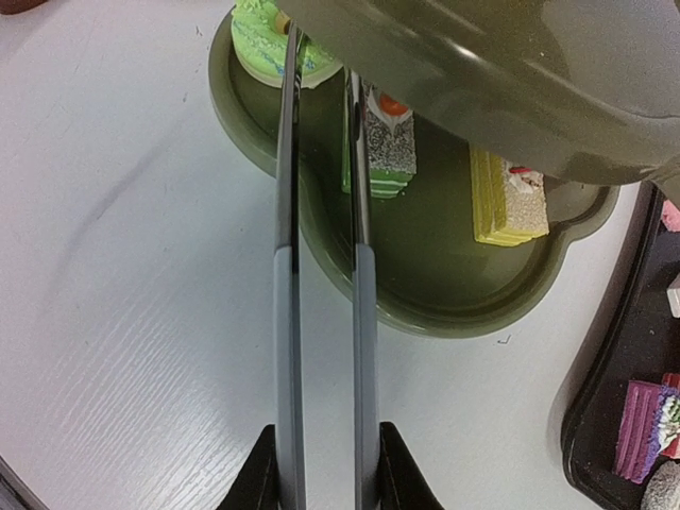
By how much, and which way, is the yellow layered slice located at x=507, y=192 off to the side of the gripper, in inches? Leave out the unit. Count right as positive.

3.3

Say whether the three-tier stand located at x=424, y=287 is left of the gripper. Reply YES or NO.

NO

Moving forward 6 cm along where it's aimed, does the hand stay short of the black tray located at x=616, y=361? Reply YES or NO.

YES

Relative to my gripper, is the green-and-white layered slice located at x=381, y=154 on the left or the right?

right

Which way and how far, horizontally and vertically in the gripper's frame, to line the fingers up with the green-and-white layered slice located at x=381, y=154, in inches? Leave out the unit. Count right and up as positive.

0.9, 2.4

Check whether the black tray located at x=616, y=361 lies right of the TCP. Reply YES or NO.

YES

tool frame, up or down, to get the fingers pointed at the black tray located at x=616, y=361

down

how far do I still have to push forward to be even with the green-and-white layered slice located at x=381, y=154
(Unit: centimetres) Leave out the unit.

9.2

